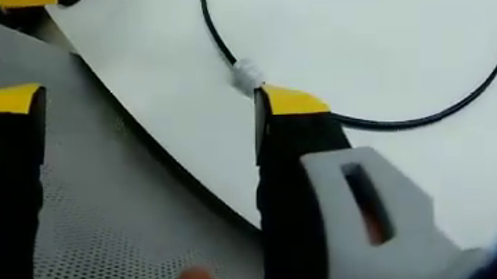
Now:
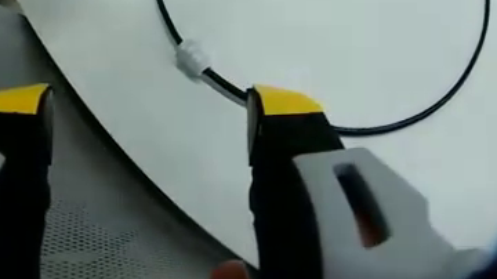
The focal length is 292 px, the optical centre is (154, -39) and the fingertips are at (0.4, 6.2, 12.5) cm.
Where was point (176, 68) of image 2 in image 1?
[231, 87]
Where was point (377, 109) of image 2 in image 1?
[416, 102]
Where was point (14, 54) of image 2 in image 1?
[71, 91]
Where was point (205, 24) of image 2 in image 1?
[256, 42]
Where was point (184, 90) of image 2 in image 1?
[239, 107]
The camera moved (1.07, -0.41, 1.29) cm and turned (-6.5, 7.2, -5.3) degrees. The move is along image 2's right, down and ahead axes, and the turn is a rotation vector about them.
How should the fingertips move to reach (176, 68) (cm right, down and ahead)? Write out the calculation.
Match in image 1: (231, 87)
Lens distortion: too large to triangulate
Depth ≈ 24.5 cm
Right of the camera ≈ 1.9 cm
Down from the camera ≈ 9.4 cm
From the fingertips = (right, down, depth) - fingertips = (1.9, 9.4, 24.5) - (0.4, 6.2, 12.5) = (1.5, 3.2, 12.0) cm
If I closed now, would that point be between the fingertips? no
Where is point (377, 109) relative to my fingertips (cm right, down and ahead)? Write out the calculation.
Match in image 1: (416, 102)
Lens distortion: too large to triangulate
Depth ≈ 15.1 cm
Right of the camera ≈ 16.9 cm
Down from the camera ≈ 11.3 cm
From the fingertips = (right, down, depth) - fingertips = (16.9, 11.3, 15.1) - (0.4, 6.2, 12.5) = (16.5, 5.1, 2.6) cm
If I closed now, would that point be between the fingertips? no
